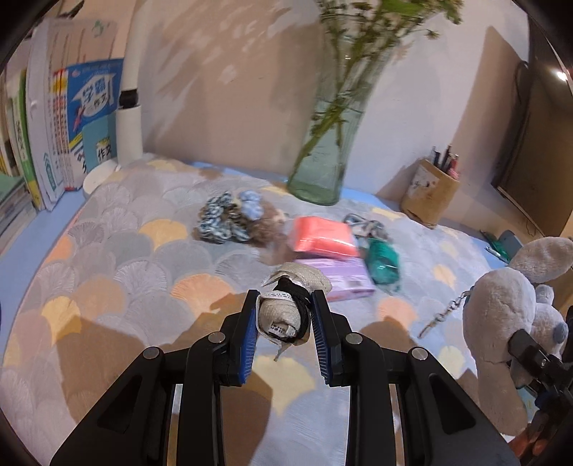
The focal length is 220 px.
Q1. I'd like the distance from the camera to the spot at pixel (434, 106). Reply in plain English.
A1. It's roughly 30 centimeters from the lens.

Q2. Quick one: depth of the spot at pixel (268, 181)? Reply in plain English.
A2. That's 36 centimeters.

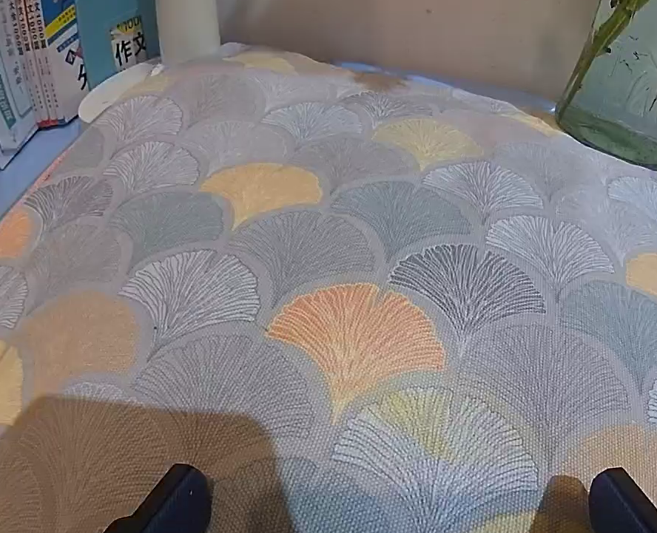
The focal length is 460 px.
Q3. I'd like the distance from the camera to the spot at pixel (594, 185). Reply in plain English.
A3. It's roughly 21 centimeters from the lens.

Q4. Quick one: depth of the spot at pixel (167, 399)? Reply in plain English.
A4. That's 13 centimeters.

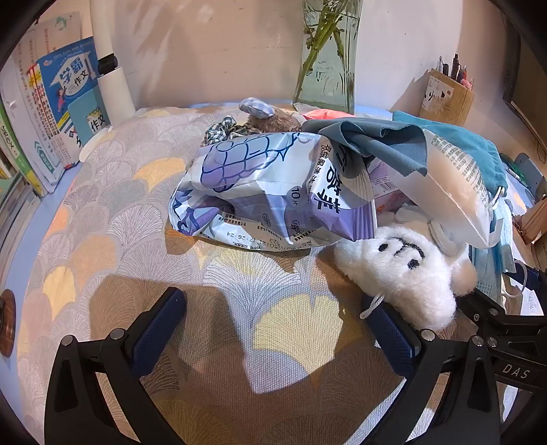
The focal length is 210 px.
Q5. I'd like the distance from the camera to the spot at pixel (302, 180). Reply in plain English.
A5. It's roughly 9 centimeters from the lens.

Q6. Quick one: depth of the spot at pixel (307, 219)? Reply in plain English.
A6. That's 10 centimeters.

